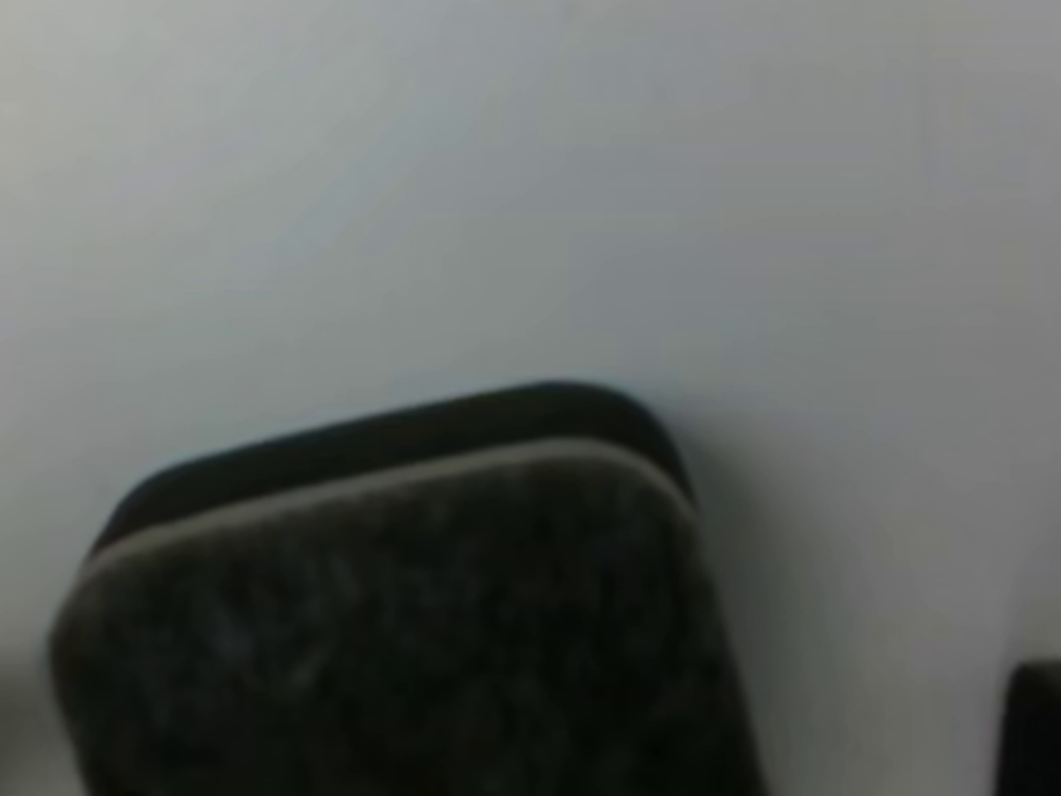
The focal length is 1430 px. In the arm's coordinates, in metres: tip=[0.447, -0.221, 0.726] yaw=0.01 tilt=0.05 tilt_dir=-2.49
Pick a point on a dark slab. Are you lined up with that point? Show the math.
Dark slab: at (416, 684)
Spot straight below the gripper: (468, 751)
Gap right in the image ≈ -0.004 m
Gap up in the image ≈ 0.017 m
Image right, in the arm's axes = (cos(yaw), sin(yaw)) = (cos(0.01), sin(0.01)) = (1.000, 0.010)
Image up, in the arm's axes = (-sin(yaw), cos(yaw)) = (-0.010, 1.000)
Move = gap right × image right + gap up × image up = -0.004 × (1.000, 0.010) + 0.017 × (-0.010, 1.000) = (-0.004, 0.017) m
New position = tip + move = (0.447, -0.221) + (-0.004, 0.017) = (0.443, -0.204) m
Length of the move = √((-0.004)² + 0.017²) = 0.017 m
Lined up (within 0.02 m)? 0.017 < 0.02, so yes
